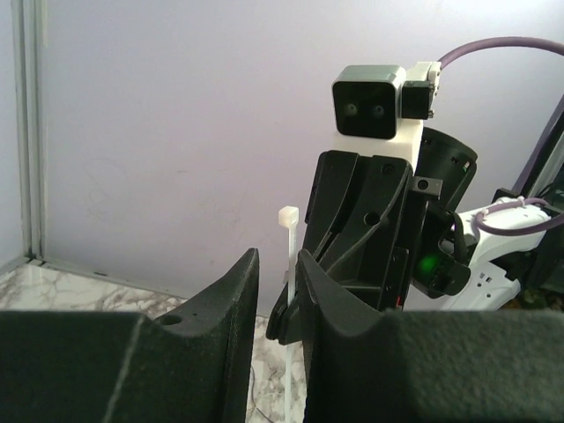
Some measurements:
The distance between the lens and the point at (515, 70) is 25.0 inches.
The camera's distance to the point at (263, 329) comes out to 28.4 inches.
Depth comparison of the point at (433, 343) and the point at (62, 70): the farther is the point at (62, 70).
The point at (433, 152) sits 10.6 inches from the camera.
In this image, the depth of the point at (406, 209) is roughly 8.5 inches.
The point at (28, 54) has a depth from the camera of 25.5 inches.
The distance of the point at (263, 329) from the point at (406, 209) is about 22.6 inches.
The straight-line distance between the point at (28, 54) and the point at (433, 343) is 33.5 inches.
